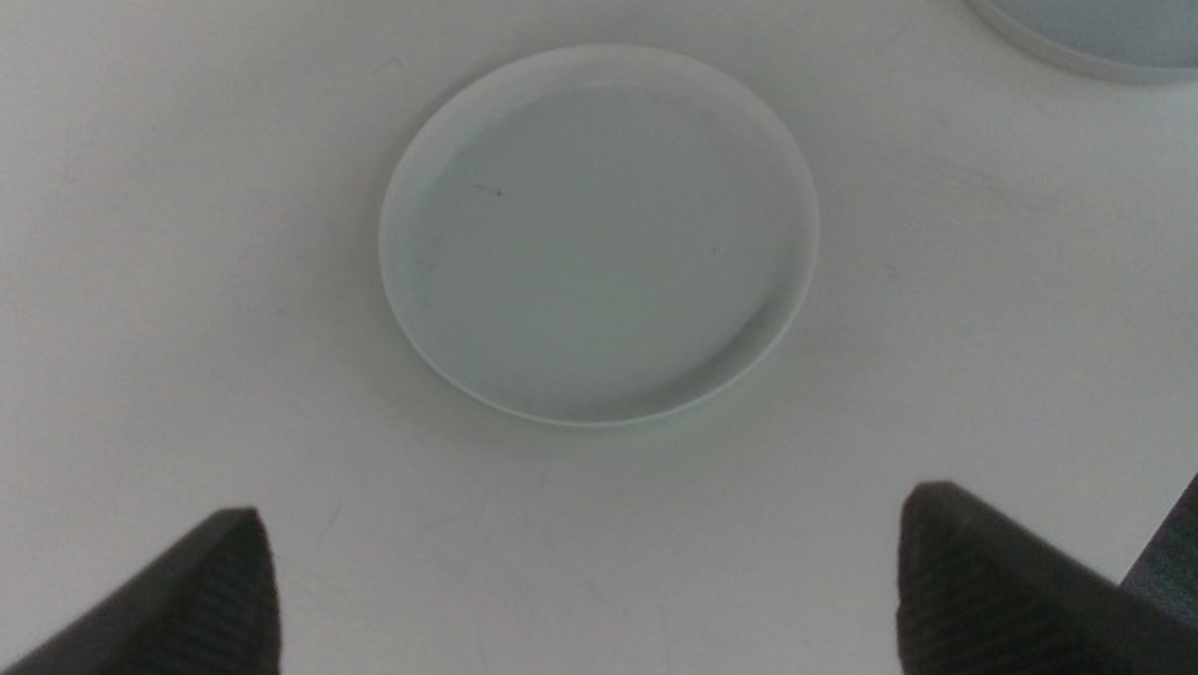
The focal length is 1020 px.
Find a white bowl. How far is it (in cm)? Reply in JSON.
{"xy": [599, 216], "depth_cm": 46.1}
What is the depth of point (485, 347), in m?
0.431
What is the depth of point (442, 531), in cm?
40.3
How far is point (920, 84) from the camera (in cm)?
48.6
